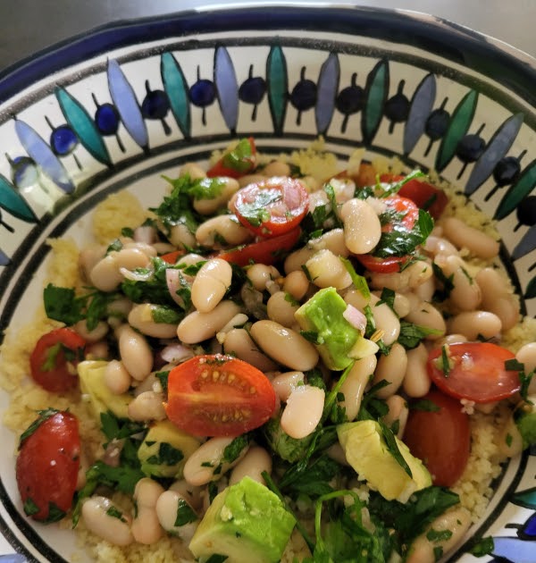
Side to side, the width of the white bean at <284, 345> is about 0.9 centimetres.
End to end, the white bean at <284, 345> spans about 1.9 centimetres.
The halved cherry tomato at <218, 396> measures 2.0 centimetres across.
